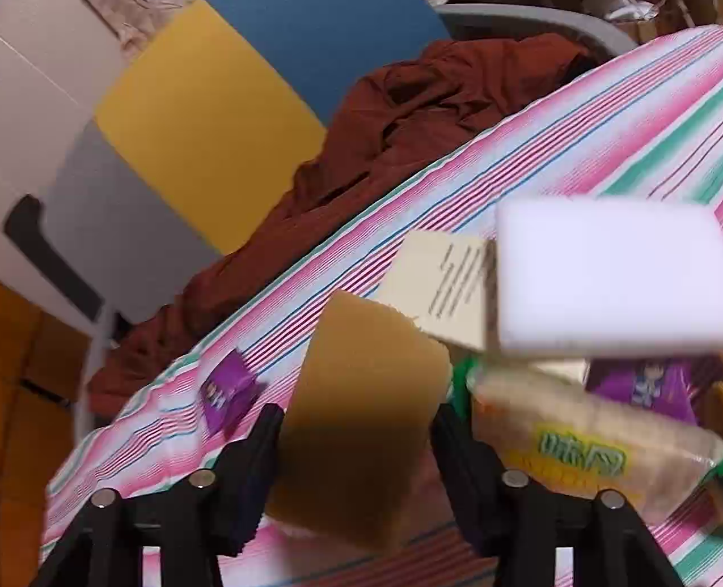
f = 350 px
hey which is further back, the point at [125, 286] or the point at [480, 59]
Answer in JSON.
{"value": "point at [125, 286]"}
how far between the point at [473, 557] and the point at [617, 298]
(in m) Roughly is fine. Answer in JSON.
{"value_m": 0.12}
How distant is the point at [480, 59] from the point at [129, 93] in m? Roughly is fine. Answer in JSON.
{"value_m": 0.71}
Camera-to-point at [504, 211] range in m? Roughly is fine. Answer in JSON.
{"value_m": 0.11}
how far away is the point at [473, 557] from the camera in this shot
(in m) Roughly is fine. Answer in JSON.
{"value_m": 0.11}
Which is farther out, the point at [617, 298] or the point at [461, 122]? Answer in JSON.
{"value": "point at [461, 122]"}
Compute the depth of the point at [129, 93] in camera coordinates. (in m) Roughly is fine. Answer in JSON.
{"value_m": 0.56}
